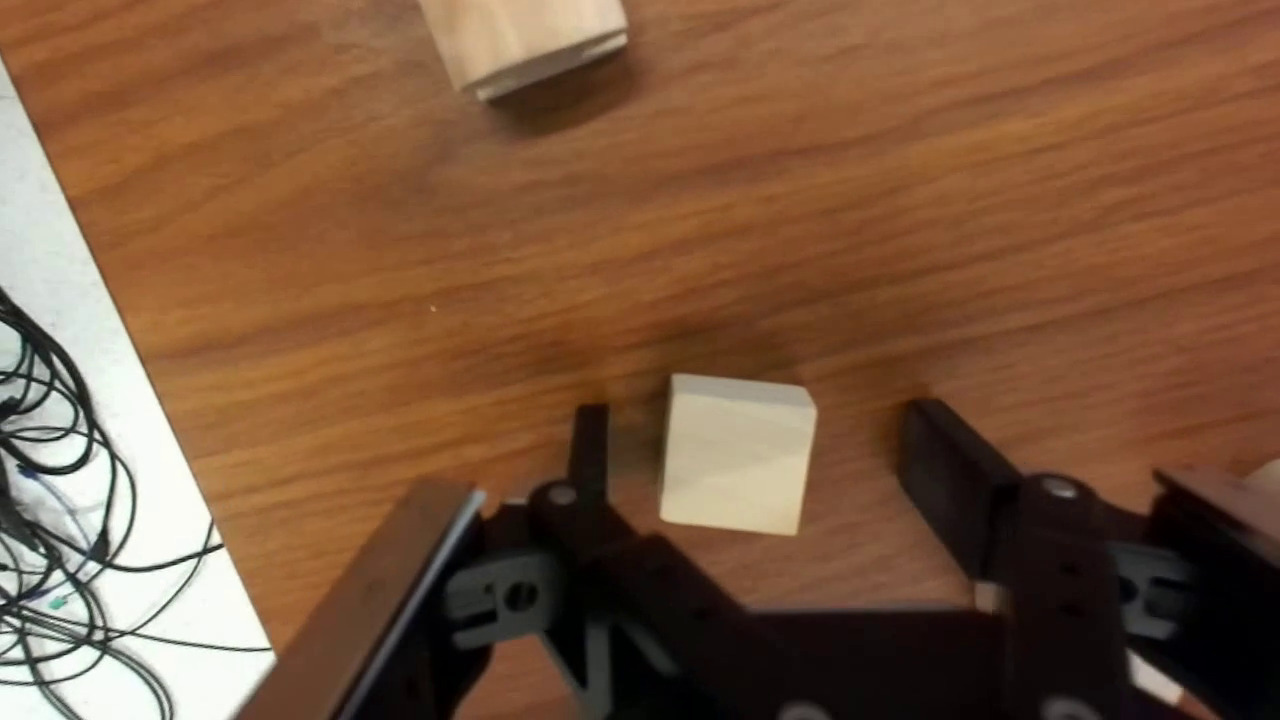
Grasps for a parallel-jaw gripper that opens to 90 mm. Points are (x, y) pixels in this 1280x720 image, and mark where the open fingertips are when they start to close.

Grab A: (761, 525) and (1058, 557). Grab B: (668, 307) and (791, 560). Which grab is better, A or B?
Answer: B

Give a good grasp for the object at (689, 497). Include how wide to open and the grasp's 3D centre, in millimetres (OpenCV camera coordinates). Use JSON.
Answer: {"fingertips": [[619, 434], [845, 447]], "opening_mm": 50, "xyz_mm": [20, 18, 163]}

